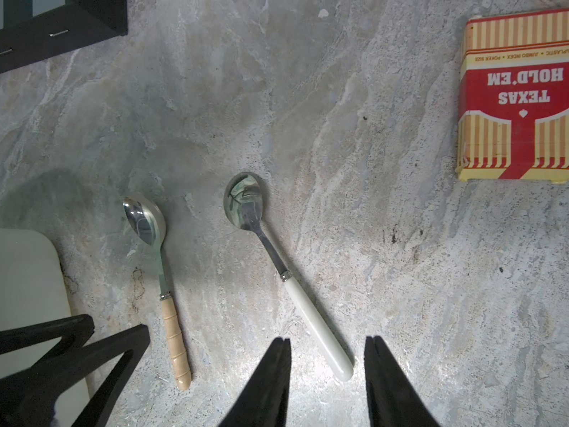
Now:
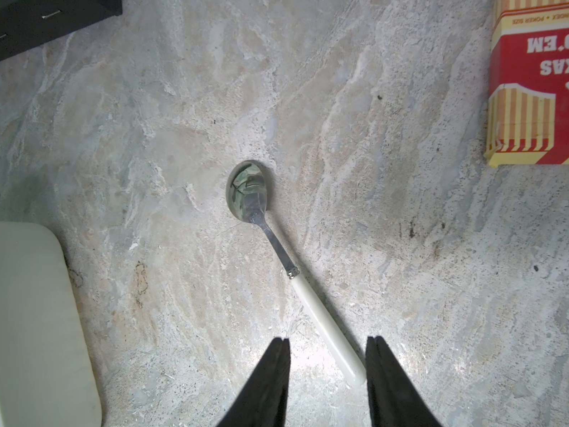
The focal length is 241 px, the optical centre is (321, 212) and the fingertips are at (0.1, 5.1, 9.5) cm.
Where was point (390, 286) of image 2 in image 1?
[375, 287]
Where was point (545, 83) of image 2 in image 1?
[503, 111]
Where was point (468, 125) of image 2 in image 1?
[442, 144]
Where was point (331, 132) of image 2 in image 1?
[322, 148]
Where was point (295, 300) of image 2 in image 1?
[288, 302]
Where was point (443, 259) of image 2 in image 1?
[422, 262]
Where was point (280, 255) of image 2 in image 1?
[273, 259]
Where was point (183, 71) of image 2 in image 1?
[185, 89]
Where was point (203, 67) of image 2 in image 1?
[204, 85]
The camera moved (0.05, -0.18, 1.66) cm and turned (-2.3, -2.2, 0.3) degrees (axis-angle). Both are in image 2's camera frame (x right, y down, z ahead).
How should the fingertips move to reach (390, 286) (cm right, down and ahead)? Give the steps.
In image 1: (375, 287)
Lens distortion: small
With the camera's turn undone = (375, 287) rotated by (2.3, 2.2, -0.3) degrees = (384, 277)
Disparity in y = 277 - 286 = -9 px, too small to triangulate
Depth ~ 16.5 cm
Right of the camera ~ 4.8 cm
Down from the camera ~ 4.7 cm
From the fingertips = (right, down, depth) - fingertips = (4.8, 4.7, 16.5) - (0.1, 5.1, 9.5) = (4.7, -0.4, 7.0) cm
Is that point where the fingertips would close? no
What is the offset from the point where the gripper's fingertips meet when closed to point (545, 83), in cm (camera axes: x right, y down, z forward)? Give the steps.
In image 1: (503, 111)
Lens distortion: small
With the camera's turn undone = (503, 111) rotated by (2.3, 2.2, -0.3) degrees = (521, 95)
Disparity in x = 521 - 545 = -24 px
Pixels from centre = 521 - 321 = 200 px
Depth = (focal length * move right - pixels from centre * move ahead) / disparity = (241 * 0.05 - 200 * 1.66) / (-24) = (12.05 - 332) / (-24) = -319.95 / (-24) = 13.3 cm
Right of the camera ~ 12.4 cm
Down from the camera ~ -6.6 cm
From the fingertips = (right, down, depth) - fingertips = (12.4, -6.6, 13.3) - (0.1, 5.1, 9.5) = (12.3, -11.7, 3.8) cm
Is that point where the fingertips would close? no
